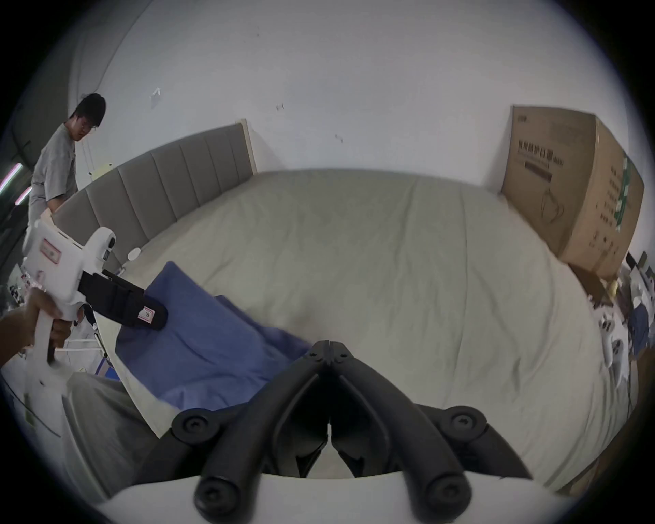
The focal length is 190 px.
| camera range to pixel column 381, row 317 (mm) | 278 |
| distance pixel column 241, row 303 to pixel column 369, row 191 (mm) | 575 |
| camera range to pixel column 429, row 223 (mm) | 471 |
